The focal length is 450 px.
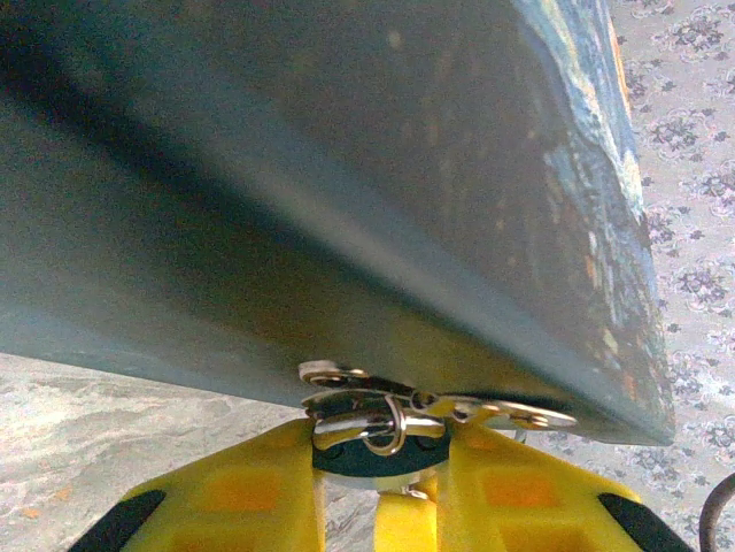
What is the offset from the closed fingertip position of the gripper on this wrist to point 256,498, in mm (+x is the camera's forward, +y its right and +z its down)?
(-28, -18, -3)

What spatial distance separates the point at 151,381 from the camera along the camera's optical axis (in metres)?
0.14

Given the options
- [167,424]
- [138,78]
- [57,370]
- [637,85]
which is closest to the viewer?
[138,78]

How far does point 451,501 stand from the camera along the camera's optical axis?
0.07 m

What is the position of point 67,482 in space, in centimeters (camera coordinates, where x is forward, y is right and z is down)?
(12.5, -8.6, 5.8)

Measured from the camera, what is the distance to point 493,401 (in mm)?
77

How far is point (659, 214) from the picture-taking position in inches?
21.94

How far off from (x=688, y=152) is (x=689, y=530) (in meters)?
0.46

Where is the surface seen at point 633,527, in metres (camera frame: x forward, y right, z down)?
(0.055, 0.032, 0.031)

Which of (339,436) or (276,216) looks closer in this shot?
(276,216)

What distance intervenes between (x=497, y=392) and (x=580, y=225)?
31mm

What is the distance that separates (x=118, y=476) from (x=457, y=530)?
0.391ft

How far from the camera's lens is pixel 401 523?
0.11m

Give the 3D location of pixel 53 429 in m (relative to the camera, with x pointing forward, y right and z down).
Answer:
(0.119, -0.085, 0.041)

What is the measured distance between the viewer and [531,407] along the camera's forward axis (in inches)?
3.03

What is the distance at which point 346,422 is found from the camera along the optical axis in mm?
78

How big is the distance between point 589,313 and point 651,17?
662 mm

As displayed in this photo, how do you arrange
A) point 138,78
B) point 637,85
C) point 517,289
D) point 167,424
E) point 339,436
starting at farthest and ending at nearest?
1. point 637,85
2. point 167,424
3. point 339,436
4. point 517,289
5. point 138,78

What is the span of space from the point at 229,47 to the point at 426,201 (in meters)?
0.02

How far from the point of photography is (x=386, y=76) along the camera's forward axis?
0.04 meters

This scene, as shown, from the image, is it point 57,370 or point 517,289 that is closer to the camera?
point 517,289

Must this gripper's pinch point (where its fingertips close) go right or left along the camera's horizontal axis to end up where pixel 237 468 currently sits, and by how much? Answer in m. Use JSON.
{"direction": "left", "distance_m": 0.023}

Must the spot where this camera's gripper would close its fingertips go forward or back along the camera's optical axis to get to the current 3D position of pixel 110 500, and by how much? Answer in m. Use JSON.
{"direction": "forward", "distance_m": 0.044}

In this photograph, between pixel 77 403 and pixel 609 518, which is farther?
pixel 77 403

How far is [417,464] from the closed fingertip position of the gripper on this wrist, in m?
0.01

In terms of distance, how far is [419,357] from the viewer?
0.06 m

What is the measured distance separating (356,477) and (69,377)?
88 mm
